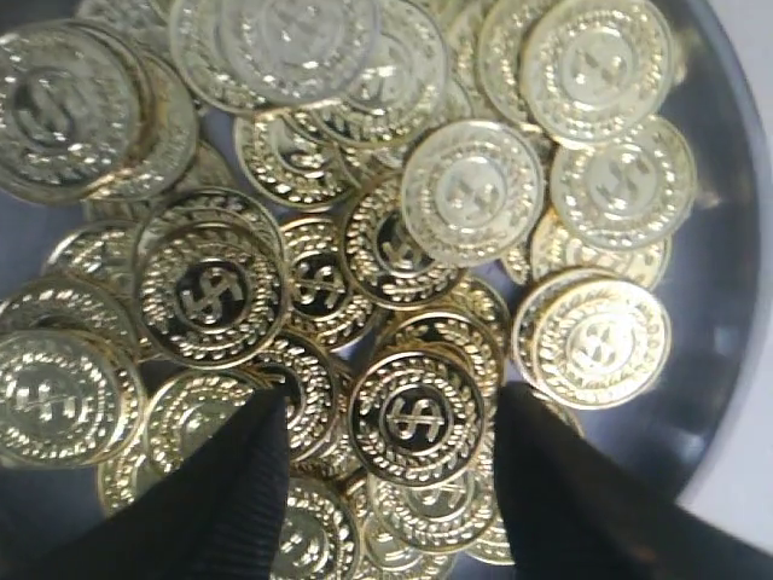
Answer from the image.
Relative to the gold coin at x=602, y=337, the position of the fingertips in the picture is lower.
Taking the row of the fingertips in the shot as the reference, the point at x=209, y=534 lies below it.
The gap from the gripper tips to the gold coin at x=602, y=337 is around 6.0 cm.
